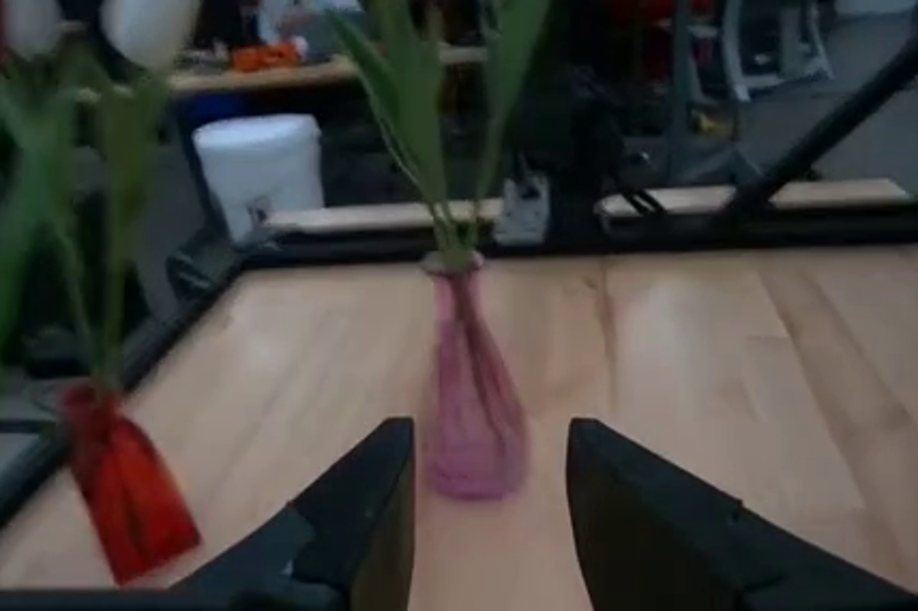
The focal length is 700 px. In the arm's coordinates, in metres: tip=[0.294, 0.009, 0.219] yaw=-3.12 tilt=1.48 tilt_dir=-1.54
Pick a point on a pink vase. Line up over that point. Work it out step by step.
Pink vase: pixel (475, 401)
Where the gripper would land: below the image
Gap right in the image ≈ -0.003 m
Gap up in the image ≈ 0.256 m
Image right, in the arm's axes = (cos(yaw), sin(yaw)) = (cos(-3.12), sin(-3.12)) = (-1.000, -0.022)
Image up, in the arm's axes = (-sin(yaw), cos(yaw)) = (0.022, -1.000)
Move = gap right × image right + gap up × image up = -0.003 × (-1.000, -0.022) + 0.256 × (0.022, -1.000) = (0.009, -0.256) m
Goal = tip + move = (0.294, 0.009) + (0.009, -0.256) = (0.303, -0.247) m
Distance to move = √(0.009² + (-0.256)²) = 0.256 m
Lined up already (within 0.02 m)? 0.256 ≥ 0.02, so no
